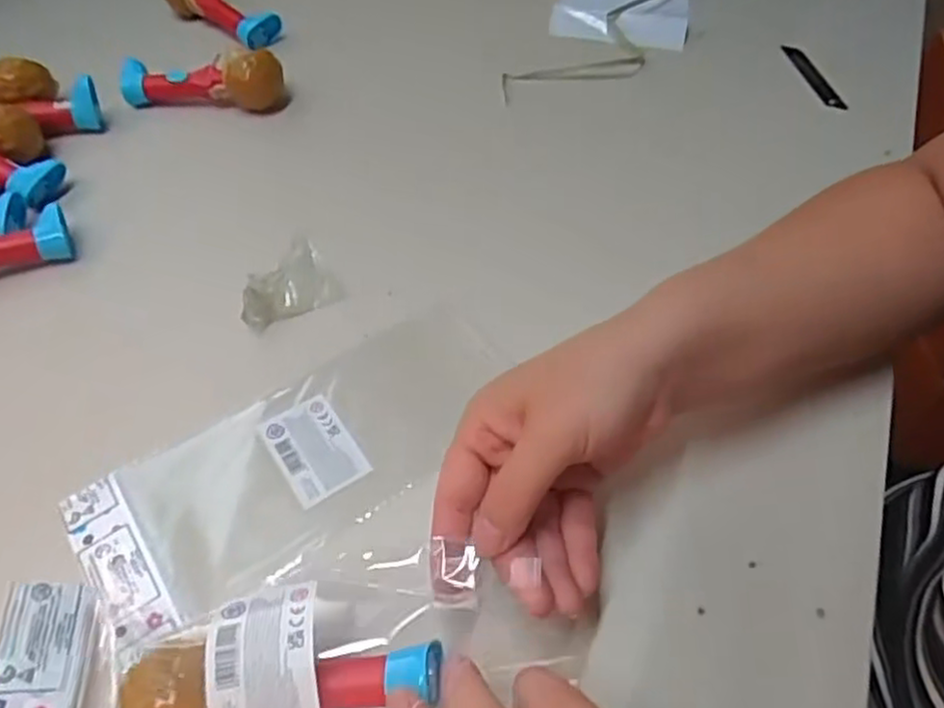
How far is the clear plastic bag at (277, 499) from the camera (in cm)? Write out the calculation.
Opposite edges: (86, 582), (493, 372)
Real span ~ 24.5 cm
Span in pixels = sqrt((493 - 86)**2 + (582 - 372)**2) = 458 px
Focal length ~ 700 px
Distance from the camera = focal length * real span / span in pixels = 700 * 24.5 / 458 = 37.4 cm
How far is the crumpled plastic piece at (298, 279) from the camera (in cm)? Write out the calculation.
Opposite edges: (245, 324), (324, 265)
Real span ~ 6.1 cm
Span in pixels = sqrt((324 - 245)**2 + (324 - 265)**2) = 99 px
Distance from the camera = focal length * real span / span in pixels = 700 * 6.1 / 99 = 43.1 cm
